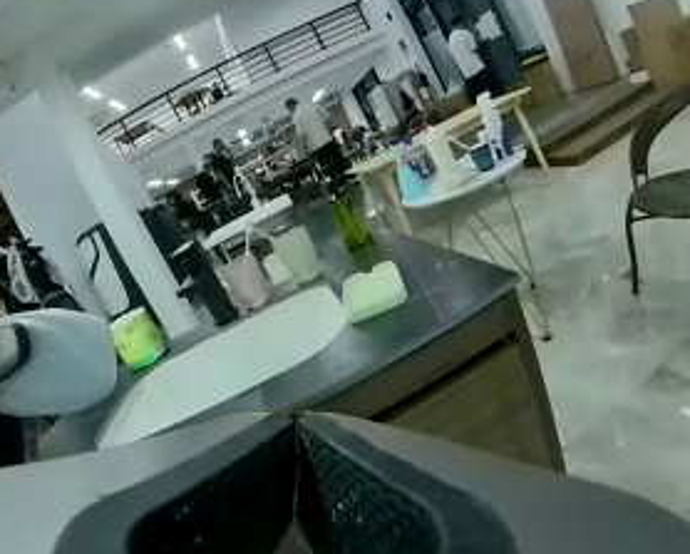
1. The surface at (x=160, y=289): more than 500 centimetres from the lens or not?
no
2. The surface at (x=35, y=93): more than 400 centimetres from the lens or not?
no
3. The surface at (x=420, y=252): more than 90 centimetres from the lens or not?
no
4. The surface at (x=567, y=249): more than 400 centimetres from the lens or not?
no
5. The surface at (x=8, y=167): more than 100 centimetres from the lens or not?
yes
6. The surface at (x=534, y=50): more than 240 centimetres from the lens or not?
yes
